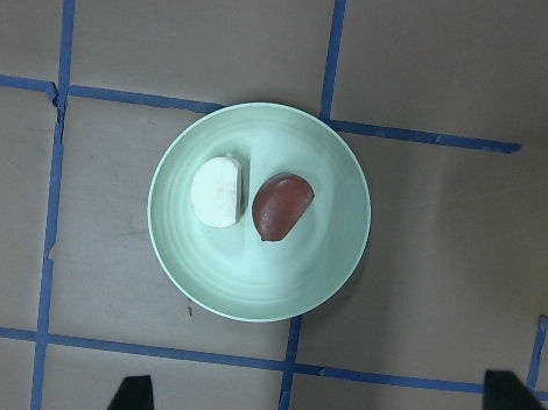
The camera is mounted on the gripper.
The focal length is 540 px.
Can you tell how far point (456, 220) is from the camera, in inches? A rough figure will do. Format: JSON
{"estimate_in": 20}
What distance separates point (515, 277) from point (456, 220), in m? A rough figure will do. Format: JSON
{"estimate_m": 0.08}
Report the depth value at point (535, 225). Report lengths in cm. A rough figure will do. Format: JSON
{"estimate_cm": 52}
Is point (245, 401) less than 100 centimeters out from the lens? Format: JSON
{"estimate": true}
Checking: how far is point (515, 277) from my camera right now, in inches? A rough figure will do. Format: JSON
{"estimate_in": 21}
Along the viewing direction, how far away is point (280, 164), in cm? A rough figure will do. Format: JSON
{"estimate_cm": 50}
